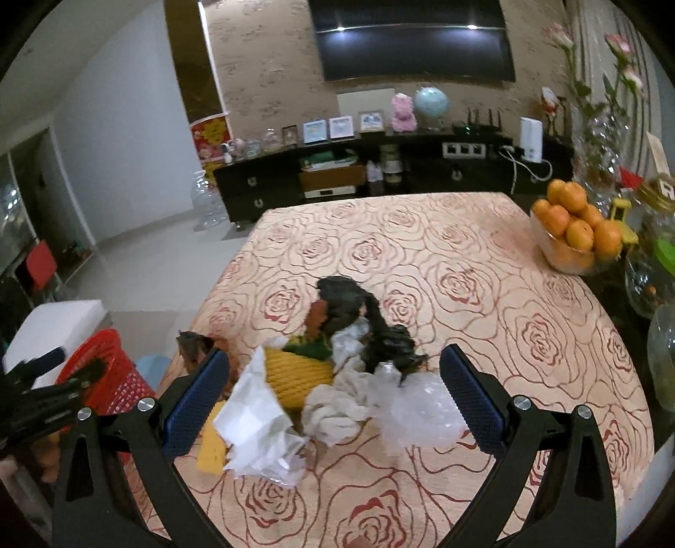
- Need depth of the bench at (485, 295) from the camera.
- 12.4 inches
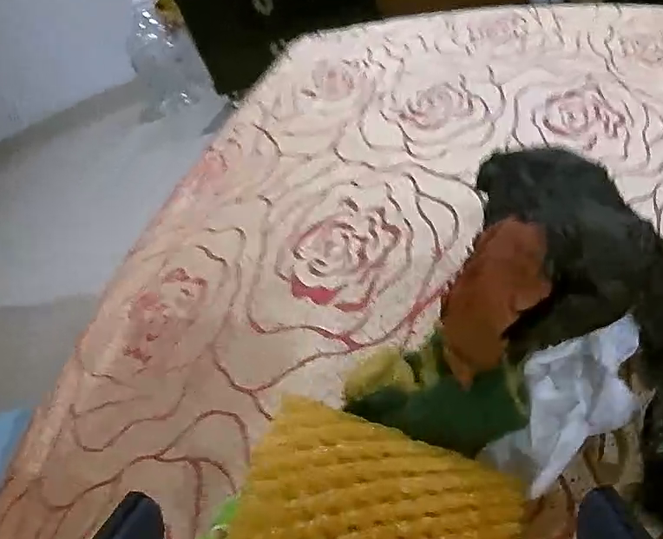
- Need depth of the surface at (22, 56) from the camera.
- 82.0 inches
